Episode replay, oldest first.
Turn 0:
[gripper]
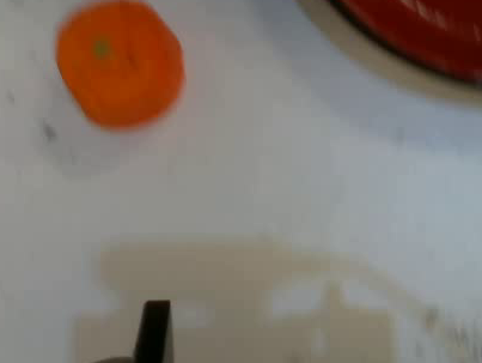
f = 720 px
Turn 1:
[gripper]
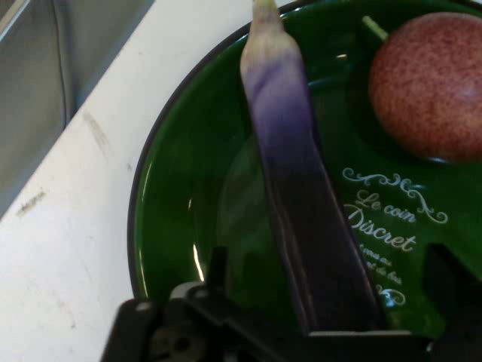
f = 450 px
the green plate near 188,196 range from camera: 238 millimeters
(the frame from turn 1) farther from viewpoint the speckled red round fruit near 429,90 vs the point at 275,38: The point at 275,38
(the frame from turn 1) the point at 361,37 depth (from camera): 230 millimeters
